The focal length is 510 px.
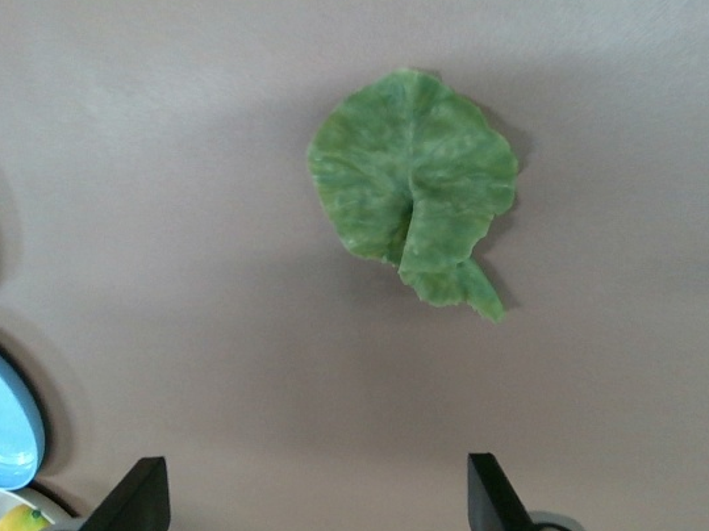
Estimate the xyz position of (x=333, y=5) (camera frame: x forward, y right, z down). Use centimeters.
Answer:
(27.1, -1.1, -13.7)

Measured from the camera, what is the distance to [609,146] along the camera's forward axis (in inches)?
9.87

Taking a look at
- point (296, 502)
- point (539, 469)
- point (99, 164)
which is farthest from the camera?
point (296, 502)

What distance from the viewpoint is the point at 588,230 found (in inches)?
10.56

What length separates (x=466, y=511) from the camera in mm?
365

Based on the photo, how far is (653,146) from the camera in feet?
0.801

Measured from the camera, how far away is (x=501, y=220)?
0.927 ft

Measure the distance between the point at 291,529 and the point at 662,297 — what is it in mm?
350

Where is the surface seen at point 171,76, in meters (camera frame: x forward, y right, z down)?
(0.318, -0.114, -0.118)

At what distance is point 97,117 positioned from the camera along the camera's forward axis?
0.348 metres

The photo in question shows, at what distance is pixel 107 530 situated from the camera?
0.366 ft

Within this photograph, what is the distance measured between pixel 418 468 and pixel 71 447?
36.4 centimetres

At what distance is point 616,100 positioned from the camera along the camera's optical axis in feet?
0.797

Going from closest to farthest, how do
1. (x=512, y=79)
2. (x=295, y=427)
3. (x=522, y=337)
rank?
(x=512, y=79) < (x=522, y=337) < (x=295, y=427)

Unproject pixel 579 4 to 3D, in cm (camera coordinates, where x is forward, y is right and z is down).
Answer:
(23.4, 10.3, -12.0)

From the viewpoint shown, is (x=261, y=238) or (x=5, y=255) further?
(x=5, y=255)

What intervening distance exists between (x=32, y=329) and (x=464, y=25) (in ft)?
1.445

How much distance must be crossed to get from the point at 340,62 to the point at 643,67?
0.491 feet

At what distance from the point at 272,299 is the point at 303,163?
9.9cm

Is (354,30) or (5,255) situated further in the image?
(5,255)

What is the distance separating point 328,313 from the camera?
1.125ft

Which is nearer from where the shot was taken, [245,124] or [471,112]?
[471,112]

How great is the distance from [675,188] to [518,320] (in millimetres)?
105
